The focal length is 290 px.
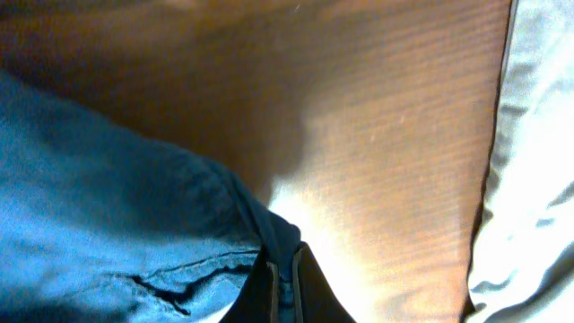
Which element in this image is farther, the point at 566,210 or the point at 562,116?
the point at 566,210

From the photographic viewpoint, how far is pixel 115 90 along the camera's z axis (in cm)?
11.3

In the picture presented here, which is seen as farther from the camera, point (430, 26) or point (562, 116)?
point (562, 116)

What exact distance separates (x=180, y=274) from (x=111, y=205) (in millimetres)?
47

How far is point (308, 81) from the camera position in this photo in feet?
0.399

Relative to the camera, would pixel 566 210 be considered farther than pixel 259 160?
Yes

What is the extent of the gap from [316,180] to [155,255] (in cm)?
8.3

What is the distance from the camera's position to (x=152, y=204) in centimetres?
12.6

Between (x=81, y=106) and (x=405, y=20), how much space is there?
133 mm

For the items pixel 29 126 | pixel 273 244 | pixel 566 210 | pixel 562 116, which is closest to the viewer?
pixel 273 244

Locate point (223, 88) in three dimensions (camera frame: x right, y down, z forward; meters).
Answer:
(-0.025, -0.029, 0.118)

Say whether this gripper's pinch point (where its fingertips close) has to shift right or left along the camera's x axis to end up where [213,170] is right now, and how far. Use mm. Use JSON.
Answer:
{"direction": "left", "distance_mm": 31}

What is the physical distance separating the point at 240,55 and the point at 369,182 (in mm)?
89

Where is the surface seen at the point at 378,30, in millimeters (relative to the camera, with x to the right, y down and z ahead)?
(37, -52, 116)

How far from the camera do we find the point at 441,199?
16.4 cm

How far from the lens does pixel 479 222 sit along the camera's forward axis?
0.177 metres

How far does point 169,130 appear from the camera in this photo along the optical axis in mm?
124

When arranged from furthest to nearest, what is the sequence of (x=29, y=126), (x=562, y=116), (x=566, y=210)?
(x=566, y=210)
(x=562, y=116)
(x=29, y=126)

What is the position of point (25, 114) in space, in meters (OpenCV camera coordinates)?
(-0.098, -0.017, 0.109)

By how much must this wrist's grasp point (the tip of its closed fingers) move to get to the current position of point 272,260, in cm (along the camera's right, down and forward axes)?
(-0.3, -0.6, -1.2)

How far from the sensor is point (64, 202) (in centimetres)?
12.1

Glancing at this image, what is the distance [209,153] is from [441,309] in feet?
0.687

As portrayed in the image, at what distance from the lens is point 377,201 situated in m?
0.158

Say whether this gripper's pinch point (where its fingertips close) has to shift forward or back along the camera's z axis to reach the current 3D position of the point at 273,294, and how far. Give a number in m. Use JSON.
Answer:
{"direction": "back", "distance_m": 0.027}

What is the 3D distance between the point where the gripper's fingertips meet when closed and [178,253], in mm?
62

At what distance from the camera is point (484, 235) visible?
0.562 ft

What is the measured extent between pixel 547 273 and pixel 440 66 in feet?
0.531
